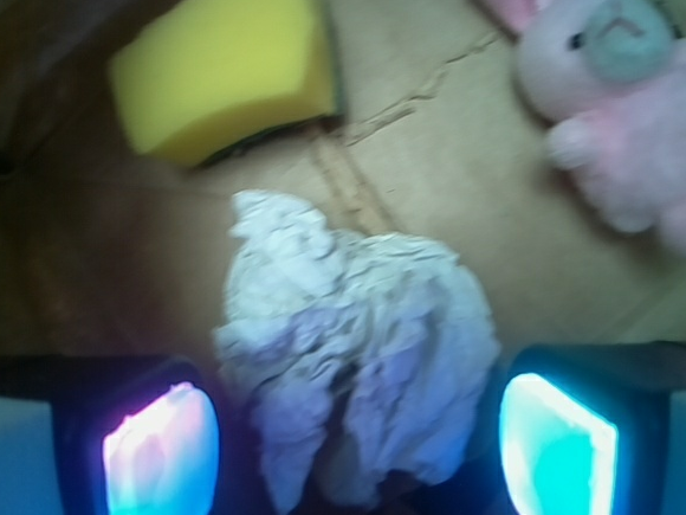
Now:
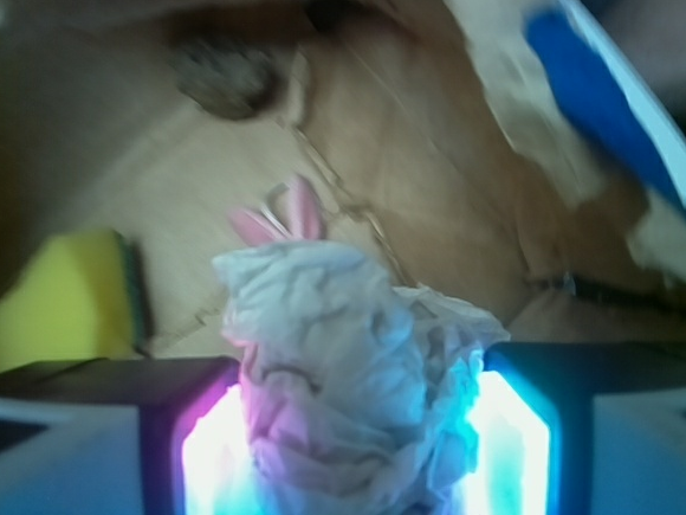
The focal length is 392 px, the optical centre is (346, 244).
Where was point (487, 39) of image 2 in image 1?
out of view
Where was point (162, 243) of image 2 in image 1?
[360, 10]
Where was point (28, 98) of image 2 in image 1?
out of view
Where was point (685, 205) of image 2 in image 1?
out of view
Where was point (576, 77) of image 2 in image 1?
out of view
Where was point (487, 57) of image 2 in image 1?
out of view
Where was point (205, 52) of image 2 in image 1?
out of view
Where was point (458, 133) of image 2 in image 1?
out of view
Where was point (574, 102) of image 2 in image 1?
out of view
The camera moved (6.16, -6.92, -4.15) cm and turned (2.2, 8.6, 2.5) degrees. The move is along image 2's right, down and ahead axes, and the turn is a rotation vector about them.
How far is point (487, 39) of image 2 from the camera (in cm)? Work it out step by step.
Match in image 1: out of view, so can't triangulate
Estimated depth ≈ 7.7 cm
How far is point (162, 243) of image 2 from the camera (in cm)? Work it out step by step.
Match in image 1: (360, 10)
Lens distortion: too large to triangulate
Estimated depth ≈ 16.5 cm
